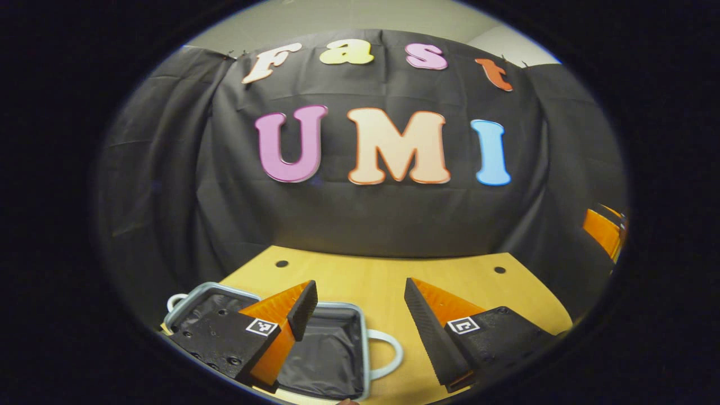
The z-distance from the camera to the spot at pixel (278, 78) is 20.1 inches.
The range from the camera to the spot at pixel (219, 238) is 27.5 inches.
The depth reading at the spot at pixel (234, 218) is 27.9 inches.
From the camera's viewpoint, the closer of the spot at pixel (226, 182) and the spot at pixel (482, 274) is the spot at pixel (482, 274).
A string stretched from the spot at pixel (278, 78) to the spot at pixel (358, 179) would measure 24.2 inches.
